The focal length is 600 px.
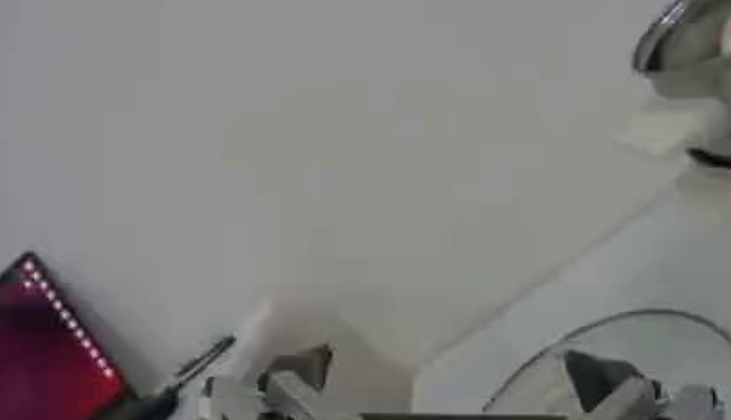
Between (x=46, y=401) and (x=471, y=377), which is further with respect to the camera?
(x=46, y=401)

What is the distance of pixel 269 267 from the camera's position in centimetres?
78.6

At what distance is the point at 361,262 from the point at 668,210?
375 mm

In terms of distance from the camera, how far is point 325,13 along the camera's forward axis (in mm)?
668

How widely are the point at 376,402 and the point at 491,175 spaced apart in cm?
36.4

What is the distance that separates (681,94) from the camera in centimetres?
35.0

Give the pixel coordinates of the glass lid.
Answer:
(681, 348)

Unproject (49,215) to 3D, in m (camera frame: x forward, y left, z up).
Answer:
(0.800, 0.402, -0.007)

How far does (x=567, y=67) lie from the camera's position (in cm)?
64.9

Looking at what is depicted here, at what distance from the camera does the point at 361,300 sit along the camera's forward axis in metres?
0.786

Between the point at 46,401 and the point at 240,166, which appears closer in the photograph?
the point at 240,166

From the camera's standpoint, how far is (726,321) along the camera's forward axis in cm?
46.1

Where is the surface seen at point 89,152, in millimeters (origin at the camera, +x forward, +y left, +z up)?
(765, 337, 71)

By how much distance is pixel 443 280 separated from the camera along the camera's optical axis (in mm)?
761

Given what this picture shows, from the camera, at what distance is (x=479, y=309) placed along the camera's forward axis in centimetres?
76.9

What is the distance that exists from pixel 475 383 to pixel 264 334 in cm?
25.4

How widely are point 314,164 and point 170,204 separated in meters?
0.194

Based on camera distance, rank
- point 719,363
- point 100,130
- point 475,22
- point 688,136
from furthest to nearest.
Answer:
point 100,130
point 475,22
point 719,363
point 688,136
